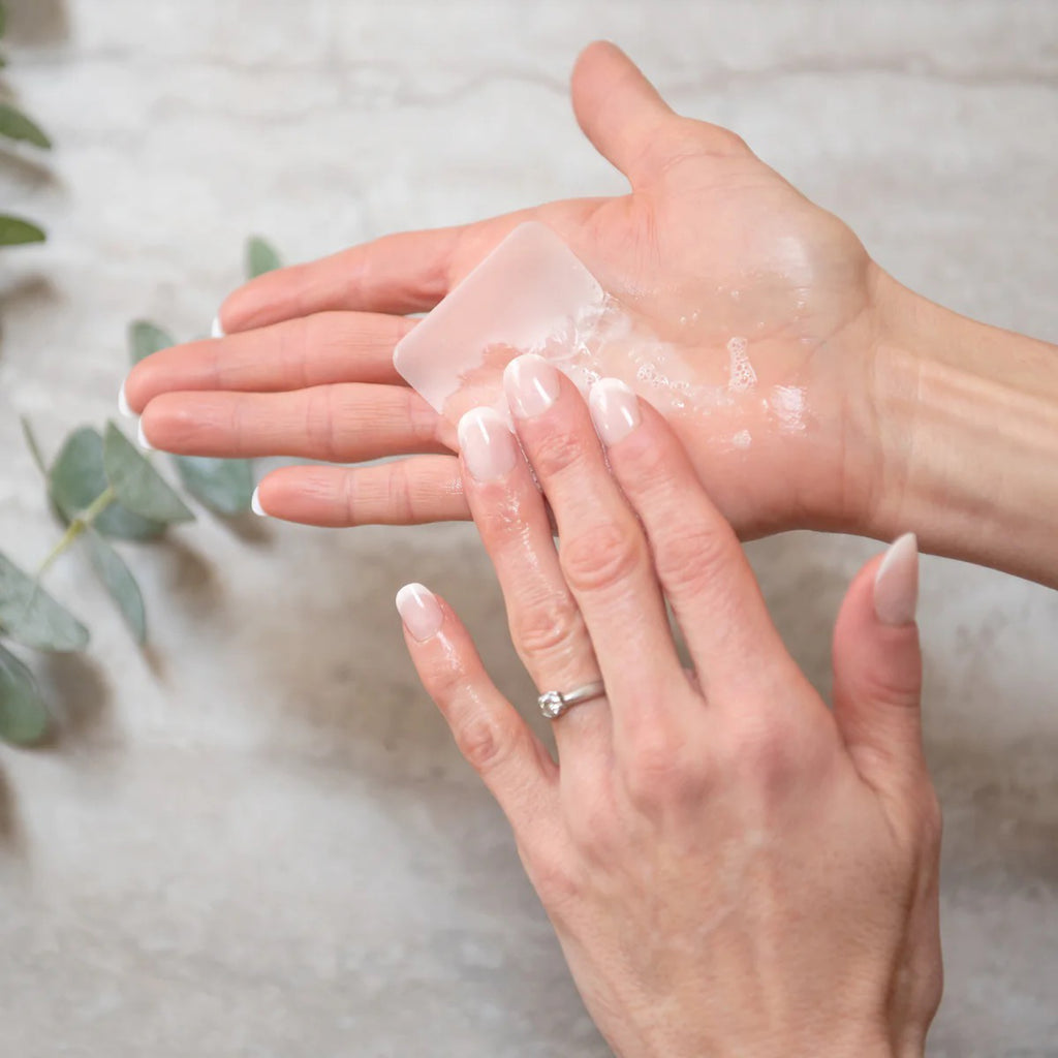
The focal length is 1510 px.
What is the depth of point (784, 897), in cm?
34.9
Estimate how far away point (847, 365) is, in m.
0.405
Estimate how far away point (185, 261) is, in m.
0.491
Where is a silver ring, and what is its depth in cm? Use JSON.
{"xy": [569, 699], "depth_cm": 36.9}
